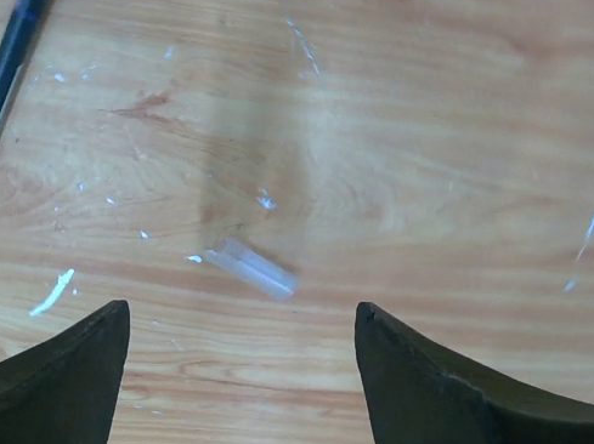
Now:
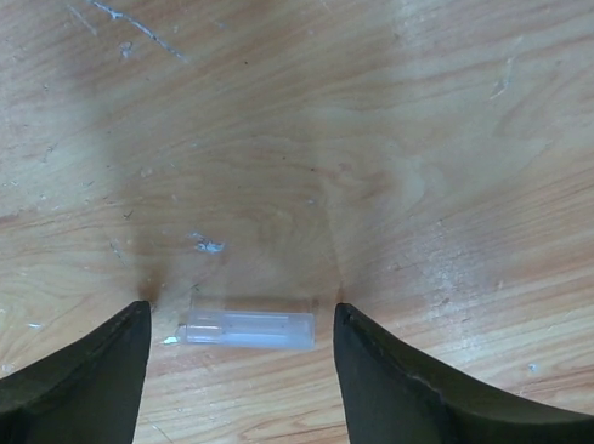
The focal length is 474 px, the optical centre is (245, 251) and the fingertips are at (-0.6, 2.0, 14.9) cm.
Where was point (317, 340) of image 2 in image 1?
[291, 302]
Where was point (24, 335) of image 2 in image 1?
[95, 204]
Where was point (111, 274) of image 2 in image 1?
[195, 189]
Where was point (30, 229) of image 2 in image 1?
[170, 134]
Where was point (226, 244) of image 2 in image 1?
[276, 206]
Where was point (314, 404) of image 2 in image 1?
[251, 358]
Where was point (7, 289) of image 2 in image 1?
[117, 165]
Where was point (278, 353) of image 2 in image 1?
[257, 301]
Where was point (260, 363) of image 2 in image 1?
[238, 304]
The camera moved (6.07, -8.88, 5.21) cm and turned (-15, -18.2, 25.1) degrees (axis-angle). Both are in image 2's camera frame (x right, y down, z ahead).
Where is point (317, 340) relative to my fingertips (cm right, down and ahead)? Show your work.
In image 1: (291, 302)
Lens distortion: small
With the camera's turn undone = (291, 302) rotated by (15, 18.2, -25.1) degrees = (442, 117)
Disparity in y = 117 - 340 = -223 px
Pixels from centre = 117 - 251 = -134 px
Depth = (focal length · move down - pixels from centre · move ahead) / disparity = (474 · (-8.88) - (-134) · 5.21) / (-223) = (-4209.12 - (-698.14)) / (-223) = -3510.98 / (-223) = 15.7 cm
Right of the camera = (x - centre x) · depth / focal length = (317 - 245) · 15.7 / 474 = 2.4 cm
Down from the camera = (y - centre y) · depth / focal length = (340 - 251) · 15.7 / 474 = 2.9 cm
Offset = (right, down, depth) - fingertips = (2.4, 2.9, 15.7) - (-0.6, 2.0, 14.9) = (3.0, 0.9, 0.8) cm
Is that point where the fingertips would close? maybe
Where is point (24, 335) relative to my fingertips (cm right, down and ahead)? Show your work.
In image 1: (95, 204)
Lens distortion: small
With the camera's turn undone = (95, 204) rotated by (15, 18.2, -25.1) degrees = (211, 119)
Disparity in y = 119 - 335 = -216 px
Pixels from centre = 119 - 251 = -132 px
Depth = (focal length · move down - pixels from centre · move ahead) / disparity = (474 · (-8.88) - (-132) · 5.21) / (-216) = (-4209.12 - (-687.72)) / (-216) = -3521.4 / (-216) = 16.3 cm
Right of the camera = (x - centre x) · depth / focal length = (24 - 245) · 16.3 / 474 = -7.6 cm
Down from the camera = (y - centre y) · depth / focal length = (335 - 251) · 16.3 / 474 = 2.9 cm
Offset = (right, down, depth) - fingertips = (-7.6, 2.9, 16.3) - (-0.6, 2.0, 14.9) = (-7.0, 0.9, 1.4) cm
Is that point where the fingertips would close? no
